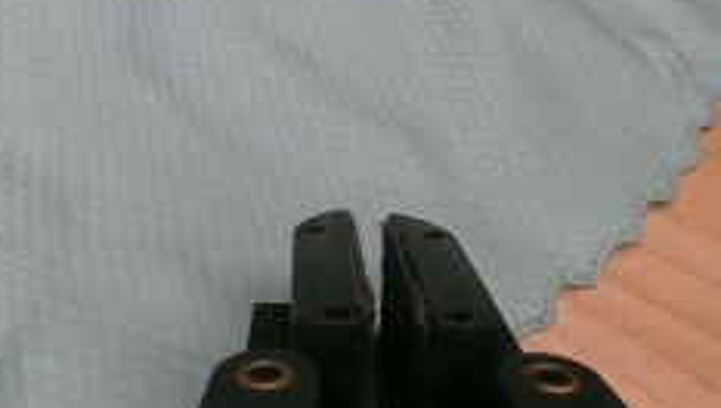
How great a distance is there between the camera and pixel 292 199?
125mm

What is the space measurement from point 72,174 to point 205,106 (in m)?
0.029

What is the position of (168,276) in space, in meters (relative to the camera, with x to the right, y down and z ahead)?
(-0.032, 0.012, 0.109)

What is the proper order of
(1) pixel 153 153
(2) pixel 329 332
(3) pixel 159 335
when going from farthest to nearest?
1. (1) pixel 153 153
2. (3) pixel 159 335
3. (2) pixel 329 332

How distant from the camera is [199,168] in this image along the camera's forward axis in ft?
0.409

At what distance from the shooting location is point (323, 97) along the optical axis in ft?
0.459

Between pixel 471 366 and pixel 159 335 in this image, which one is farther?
pixel 159 335

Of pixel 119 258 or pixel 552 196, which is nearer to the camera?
pixel 119 258

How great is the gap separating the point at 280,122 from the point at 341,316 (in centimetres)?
6.7

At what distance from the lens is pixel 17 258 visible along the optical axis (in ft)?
0.312

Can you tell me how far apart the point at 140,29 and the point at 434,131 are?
65 mm

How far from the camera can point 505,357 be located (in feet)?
0.241

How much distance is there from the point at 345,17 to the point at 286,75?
0.078 feet

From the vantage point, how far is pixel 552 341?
0.117 meters

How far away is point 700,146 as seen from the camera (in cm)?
15.0

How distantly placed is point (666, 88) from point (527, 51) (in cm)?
3.2

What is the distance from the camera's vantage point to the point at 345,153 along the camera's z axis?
133 mm

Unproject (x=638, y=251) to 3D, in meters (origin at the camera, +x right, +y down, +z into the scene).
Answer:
(0.053, 0.009, 0.131)

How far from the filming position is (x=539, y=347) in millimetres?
116

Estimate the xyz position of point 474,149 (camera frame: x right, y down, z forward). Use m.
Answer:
(0.023, -0.011, 0.139)

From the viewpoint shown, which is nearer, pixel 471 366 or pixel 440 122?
pixel 471 366

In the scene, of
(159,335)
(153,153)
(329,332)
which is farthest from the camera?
(153,153)

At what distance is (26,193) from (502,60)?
0.103m
